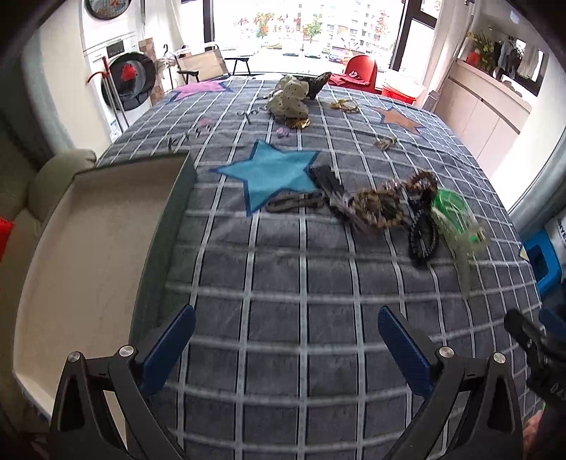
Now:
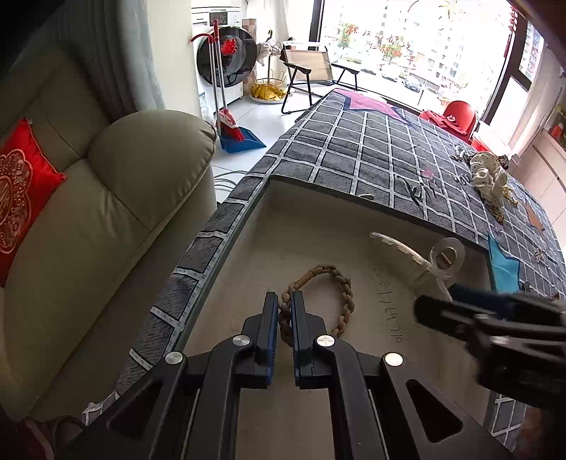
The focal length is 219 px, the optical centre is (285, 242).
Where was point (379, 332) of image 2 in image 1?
[101, 231]
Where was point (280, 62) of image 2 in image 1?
[180, 70]
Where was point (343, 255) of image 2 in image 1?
[100, 199]
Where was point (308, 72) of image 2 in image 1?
[196, 73]
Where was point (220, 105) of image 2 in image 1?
[125, 128]
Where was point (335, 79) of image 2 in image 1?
[230, 71]
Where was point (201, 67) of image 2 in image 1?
[107, 98]
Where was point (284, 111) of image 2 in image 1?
hidden
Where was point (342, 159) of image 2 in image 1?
[134, 144]
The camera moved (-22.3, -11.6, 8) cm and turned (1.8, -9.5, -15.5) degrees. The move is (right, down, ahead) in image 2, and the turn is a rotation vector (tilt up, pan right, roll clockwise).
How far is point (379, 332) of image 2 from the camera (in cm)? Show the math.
Match in image 1: (101, 231)
Lens distortion: too large to triangulate
Estimated depth ≈ 12.8 cm
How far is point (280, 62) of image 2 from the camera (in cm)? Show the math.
Match in image 1: (180, 70)
Lens distortion: too large to triangulate
Estimated depth ≈ 139.8 cm
